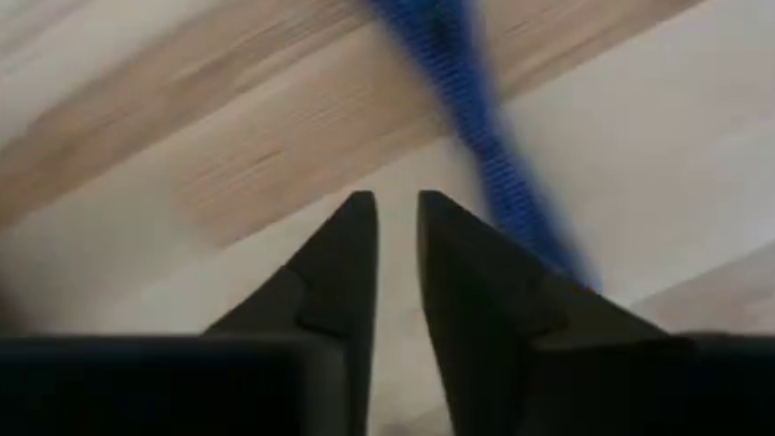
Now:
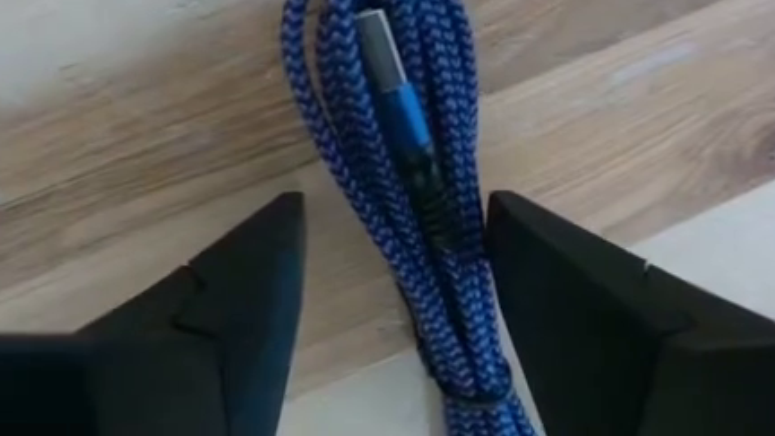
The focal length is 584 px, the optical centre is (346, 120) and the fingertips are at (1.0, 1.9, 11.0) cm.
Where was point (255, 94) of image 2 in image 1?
out of view
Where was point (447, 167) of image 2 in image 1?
[444, 5]
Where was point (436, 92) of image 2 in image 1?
out of view
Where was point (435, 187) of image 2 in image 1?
[436, 20]
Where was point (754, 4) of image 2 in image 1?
out of view
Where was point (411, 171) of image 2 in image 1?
[419, 12]
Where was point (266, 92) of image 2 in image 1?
out of view
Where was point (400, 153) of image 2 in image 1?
[411, 3]
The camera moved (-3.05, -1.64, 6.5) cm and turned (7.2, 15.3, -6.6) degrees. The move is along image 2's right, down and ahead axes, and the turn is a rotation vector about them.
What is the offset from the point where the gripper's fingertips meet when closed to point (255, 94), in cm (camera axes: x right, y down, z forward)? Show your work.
Same point in image 1: out of view, so can't triangulate
Estimated depth ≈ 9.7 cm
Right of the camera = (x - centre x) × depth / focal length = (255 - 346) × 9.7 / 584 = -1.5 cm
Down from the camera = (y - centre y) × depth / focal length = (94 - 120) × 9.7 / 584 = -0.4 cm
Offset = (right, down, depth) - fingertips = (-1.5, -0.4, 9.7) - (1.0, 1.9, 11.0) = (-2.5, -2.3, -1.3) cm
Between the fingers? no
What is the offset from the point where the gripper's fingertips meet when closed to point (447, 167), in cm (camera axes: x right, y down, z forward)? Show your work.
Same point in image 1: (444, 5)
Lens distortion: small
Corrected for the turn = (444, 5) rotated by (-7.2, -15.3, 6.6) degrees = (295, 84)
Shift in x = 295 - 447 = -152 px
Pixels from centre = 295 - 346 = -51 px
Depth = (focal length × move right - pixels from centre × move ahead) / shift = (584 × (-3.05) - (-51) × 6.5) / (-152) = (-1781.2 - (-331.5)) / (-152) = -1449.7 / (-152) = 9.5 cm
Right of the camera = (x - centre x) × depth / focal length = (447 - 346) × 9.5 / 584 = 1.6 cm
Down from the camera = (y - centre y) × depth / focal length = (167 - 120) × 9.5 / 584 = 0.8 cm
Offset = (right, down, depth) - fingertips = (1.6, 0.8, 9.5) - (1.0, 1.9, 11.0) = (0.6, -1.1, -1.5) cm
Between the fingers? maybe
